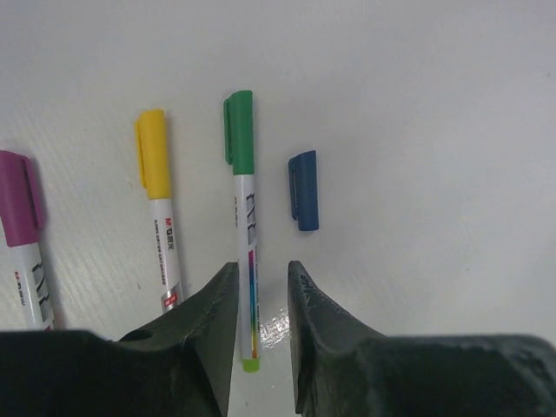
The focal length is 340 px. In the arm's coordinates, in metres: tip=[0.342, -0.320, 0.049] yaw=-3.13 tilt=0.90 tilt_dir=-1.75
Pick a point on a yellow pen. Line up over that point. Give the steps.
Yellow pen: at (149, 125)
Spot straight below the gripper: (255, 262)
Gap right in the picture: about -0.050 m
Gap up in the picture: about 0.065 m
Picture right, in the arm's axes = (cos(yaw), sin(yaw)) = (cos(-3.13), sin(-3.13)) = (-1.000, -0.012)
Picture up, in the arm's axes = (-sin(yaw), cos(yaw)) = (0.012, -1.000)
Move = gap right * picture right + gap up * picture up = -0.050 * (-1.000, -0.012) + 0.065 * (0.012, -1.000) = (0.051, -0.064) m
New position = tip + move = (0.342, -0.320) + (0.051, -0.064) = (0.393, -0.384) m
Length of the move = sqrt(0.051^2 + (-0.064)^2) = 0.082 m
Lined up already (within 0.02 m)? 0.082 >= 0.02, so no
